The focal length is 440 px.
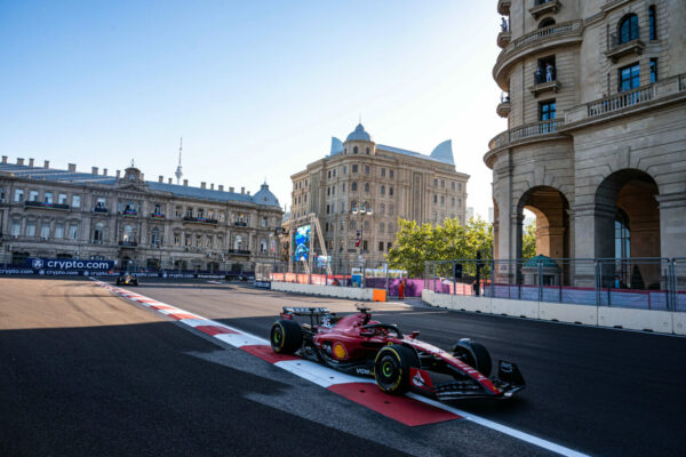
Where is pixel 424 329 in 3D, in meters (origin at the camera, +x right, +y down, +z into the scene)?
(2.61, 3.23, 14.12)

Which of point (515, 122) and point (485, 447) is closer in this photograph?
point (485, 447)

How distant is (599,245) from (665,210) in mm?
3758

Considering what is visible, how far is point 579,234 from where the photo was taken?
24344 millimetres

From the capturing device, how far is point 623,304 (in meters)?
17.2

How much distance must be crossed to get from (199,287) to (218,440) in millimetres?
36442

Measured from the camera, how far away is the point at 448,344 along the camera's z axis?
11.1m

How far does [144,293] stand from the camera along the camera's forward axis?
26484mm

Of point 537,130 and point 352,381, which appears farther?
point 537,130

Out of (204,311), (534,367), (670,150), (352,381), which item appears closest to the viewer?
(352,381)

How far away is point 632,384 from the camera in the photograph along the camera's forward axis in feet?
25.4

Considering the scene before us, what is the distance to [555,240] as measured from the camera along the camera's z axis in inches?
1277

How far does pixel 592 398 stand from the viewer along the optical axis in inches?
265

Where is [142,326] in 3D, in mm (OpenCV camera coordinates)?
(-5623, 2740, 12391)

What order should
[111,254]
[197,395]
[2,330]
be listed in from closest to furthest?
1. [197,395]
2. [2,330]
3. [111,254]

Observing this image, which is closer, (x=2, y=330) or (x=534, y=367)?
(x=534, y=367)

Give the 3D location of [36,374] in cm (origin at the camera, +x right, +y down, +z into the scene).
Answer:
(-475, 226, 684)

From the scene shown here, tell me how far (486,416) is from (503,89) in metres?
34.8

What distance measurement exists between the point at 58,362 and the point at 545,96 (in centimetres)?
3005

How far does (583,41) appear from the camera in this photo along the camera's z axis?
90.4ft

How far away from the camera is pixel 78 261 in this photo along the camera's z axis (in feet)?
185

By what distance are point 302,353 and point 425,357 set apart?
117 inches

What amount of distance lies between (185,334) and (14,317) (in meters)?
5.94
